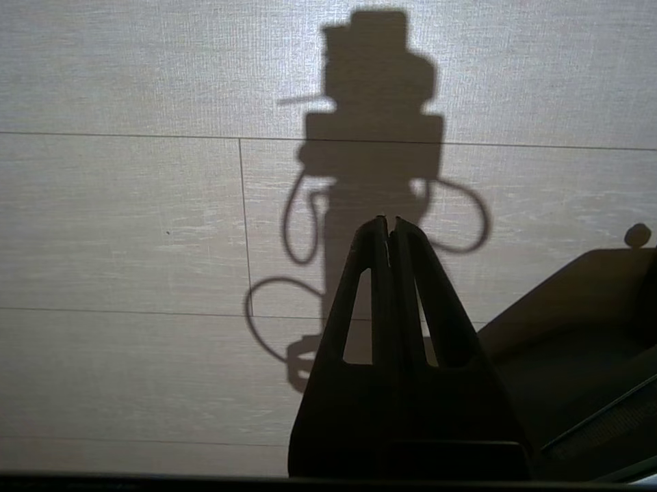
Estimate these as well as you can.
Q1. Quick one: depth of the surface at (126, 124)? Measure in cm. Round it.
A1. 43 centimetres

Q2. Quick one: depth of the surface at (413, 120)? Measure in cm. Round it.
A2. 41 centimetres

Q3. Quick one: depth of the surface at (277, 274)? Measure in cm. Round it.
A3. 48 centimetres

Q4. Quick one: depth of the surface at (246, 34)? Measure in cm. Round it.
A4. 39 centimetres

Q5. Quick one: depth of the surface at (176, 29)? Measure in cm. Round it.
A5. 39 centimetres

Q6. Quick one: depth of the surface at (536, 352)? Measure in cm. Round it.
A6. 46 centimetres

